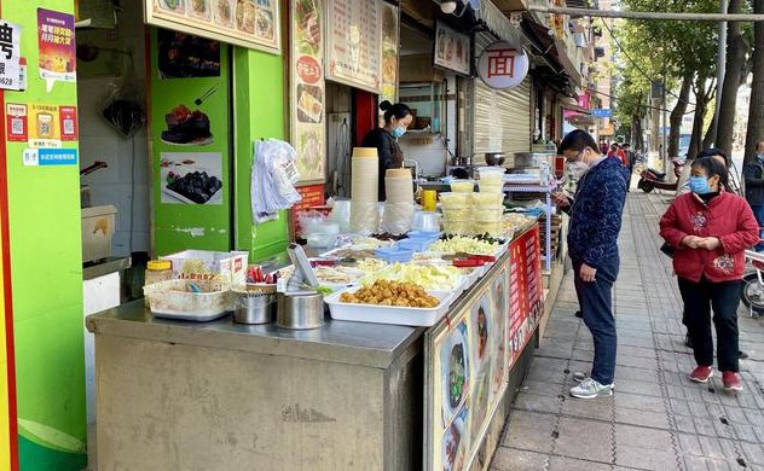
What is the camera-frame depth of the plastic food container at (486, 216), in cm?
477.7
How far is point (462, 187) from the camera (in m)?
4.98
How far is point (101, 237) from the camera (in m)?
3.58
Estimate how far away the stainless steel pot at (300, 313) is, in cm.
244.9
